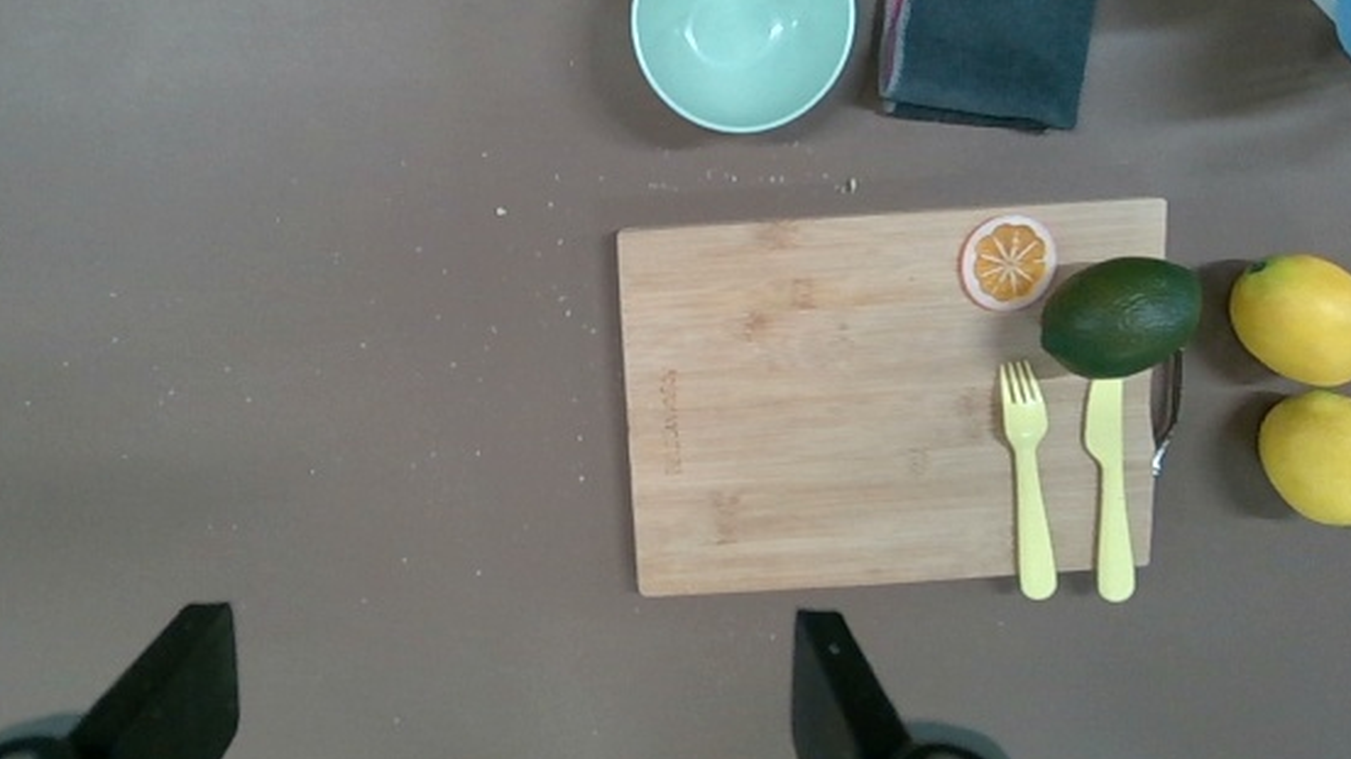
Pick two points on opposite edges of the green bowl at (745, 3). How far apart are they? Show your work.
True span ≈ 12.0 cm
Edges: (632, 17), (855, 17)
Span in the image = 855 - 632 = 223 px
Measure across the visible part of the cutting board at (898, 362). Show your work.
True span ≈ 23.7 cm
Edges: (890, 215), (911, 582)
Span in the image = √((911 - 890)² + (582 - 215)²) = 368 px
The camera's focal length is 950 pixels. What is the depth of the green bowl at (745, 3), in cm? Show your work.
Depth = focal length · true span / span in the image = 950 · 12.0 / 223 = 51.1 cm
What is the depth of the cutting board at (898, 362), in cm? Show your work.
Depth = focal length · true span / span in the image = 950 · 23.7 / 368 = 61.2 cm
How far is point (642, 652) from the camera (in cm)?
63.2
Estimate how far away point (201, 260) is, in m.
0.592
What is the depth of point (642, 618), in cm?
62.8
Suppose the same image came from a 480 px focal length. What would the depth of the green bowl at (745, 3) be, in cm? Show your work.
Depth = focal length · true span / span in the image = 480 · 12.0 / 223 = 25.8 cm
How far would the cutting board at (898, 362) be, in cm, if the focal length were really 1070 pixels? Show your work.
Depth = focal length · true span / span in the image = 1070 · 23.7 / 368 = 68.9 cm
